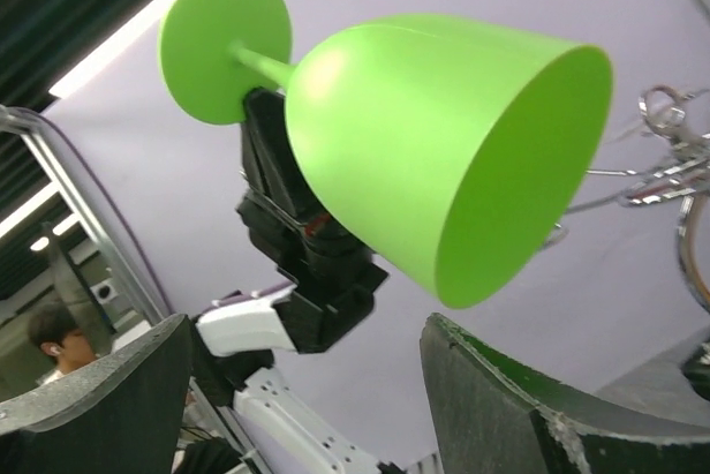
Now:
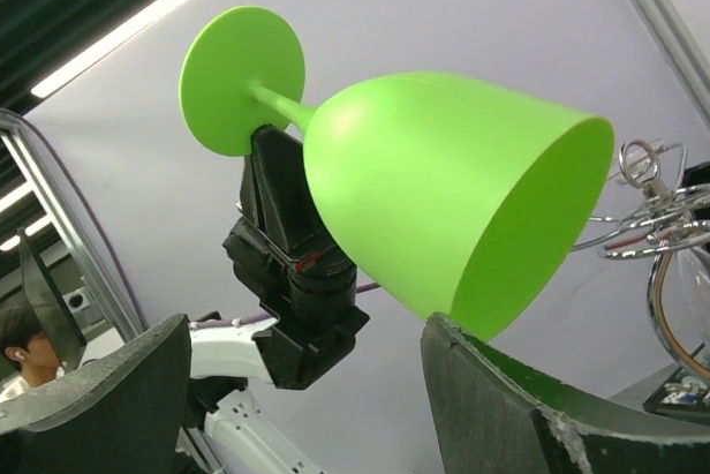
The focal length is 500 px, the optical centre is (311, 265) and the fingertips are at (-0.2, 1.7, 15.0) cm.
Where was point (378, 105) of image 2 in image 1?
[357, 56]
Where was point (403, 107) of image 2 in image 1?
[383, 56]
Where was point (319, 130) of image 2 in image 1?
[299, 88]
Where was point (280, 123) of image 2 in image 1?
[270, 85]
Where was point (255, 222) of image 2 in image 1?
[260, 188]
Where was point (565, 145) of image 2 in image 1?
[548, 80]
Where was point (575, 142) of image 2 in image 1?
[561, 76]
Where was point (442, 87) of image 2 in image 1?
[419, 30]
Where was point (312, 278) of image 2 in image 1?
[325, 239]
